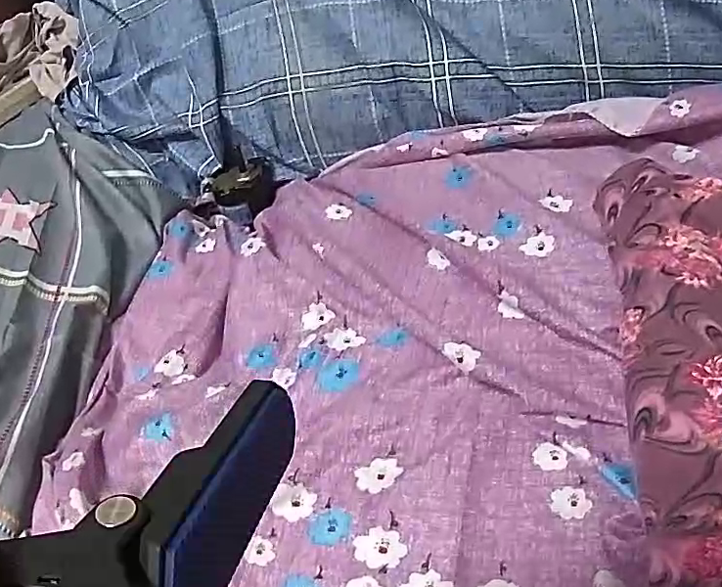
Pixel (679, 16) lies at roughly 44 centimetres from the camera.
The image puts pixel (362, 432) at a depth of 33 centimetres.
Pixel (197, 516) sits 8 centimetres from the camera.
